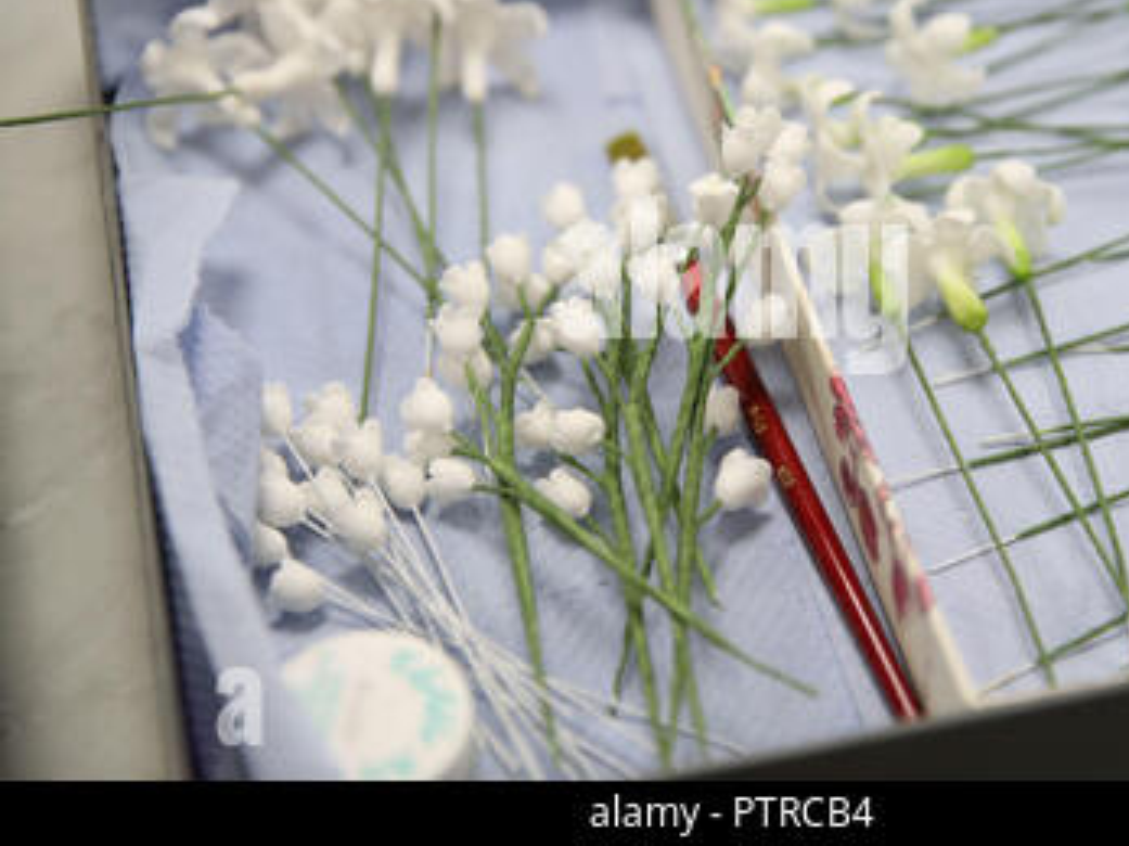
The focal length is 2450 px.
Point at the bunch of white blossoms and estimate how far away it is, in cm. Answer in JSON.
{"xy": [346, 24], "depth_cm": 55.3}
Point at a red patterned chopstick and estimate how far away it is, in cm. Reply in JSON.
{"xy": [811, 515], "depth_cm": 48.1}
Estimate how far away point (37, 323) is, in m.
0.525
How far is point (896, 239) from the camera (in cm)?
49.2
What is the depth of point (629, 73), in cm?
58.4
